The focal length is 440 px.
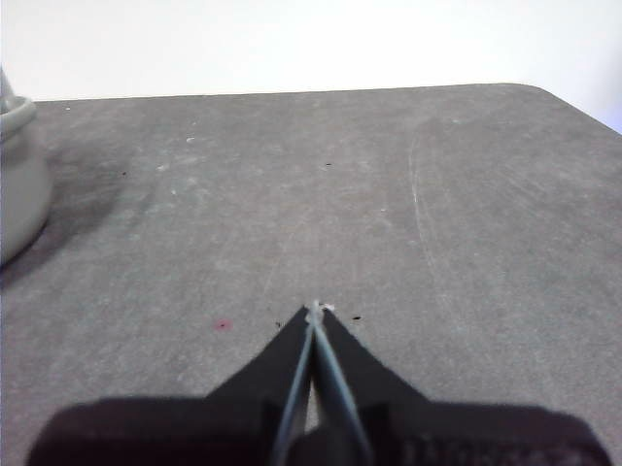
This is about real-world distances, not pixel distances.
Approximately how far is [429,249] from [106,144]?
16.53 inches

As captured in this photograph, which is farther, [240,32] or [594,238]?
[240,32]

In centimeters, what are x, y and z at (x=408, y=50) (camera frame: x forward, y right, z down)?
(69.0, 14.1, -28.4)

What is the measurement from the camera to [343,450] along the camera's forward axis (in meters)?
0.079

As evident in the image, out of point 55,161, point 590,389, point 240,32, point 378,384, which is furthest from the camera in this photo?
point 240,32

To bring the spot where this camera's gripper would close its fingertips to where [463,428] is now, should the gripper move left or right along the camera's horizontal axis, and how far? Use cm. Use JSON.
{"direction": "right", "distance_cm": 1.8}

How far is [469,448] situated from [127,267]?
334mm

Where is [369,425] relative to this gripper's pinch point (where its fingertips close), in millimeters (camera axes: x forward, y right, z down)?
(-67, 8, 4)

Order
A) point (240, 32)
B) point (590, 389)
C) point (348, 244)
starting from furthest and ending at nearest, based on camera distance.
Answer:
point (240, 32) → point (348, 244) → point (590, 389)

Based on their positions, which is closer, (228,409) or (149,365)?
(228,409)

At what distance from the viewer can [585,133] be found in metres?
0.556

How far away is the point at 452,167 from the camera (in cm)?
48.1

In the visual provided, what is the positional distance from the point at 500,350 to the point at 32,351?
0.288 metres

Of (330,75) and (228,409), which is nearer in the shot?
(228,409)

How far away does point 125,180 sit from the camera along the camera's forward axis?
46.7cm

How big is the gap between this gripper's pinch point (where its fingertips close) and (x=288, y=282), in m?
0.193

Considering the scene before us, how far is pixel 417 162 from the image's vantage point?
492 mm

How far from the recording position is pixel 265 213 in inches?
16.07

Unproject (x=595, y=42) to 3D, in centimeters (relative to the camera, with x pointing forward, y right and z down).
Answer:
(69.7, 44.0, -30.2)

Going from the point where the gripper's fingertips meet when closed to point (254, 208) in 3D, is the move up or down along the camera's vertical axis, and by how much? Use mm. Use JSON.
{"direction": "up", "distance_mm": 48}

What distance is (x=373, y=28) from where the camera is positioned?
66.8 centimetres

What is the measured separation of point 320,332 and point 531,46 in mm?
748

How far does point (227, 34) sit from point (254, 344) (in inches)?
21.13

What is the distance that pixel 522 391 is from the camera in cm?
24.6

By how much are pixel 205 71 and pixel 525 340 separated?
0.601m

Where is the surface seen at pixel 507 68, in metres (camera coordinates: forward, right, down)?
(0.715, 0.307, -0.266)

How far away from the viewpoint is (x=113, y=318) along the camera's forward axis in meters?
0.296
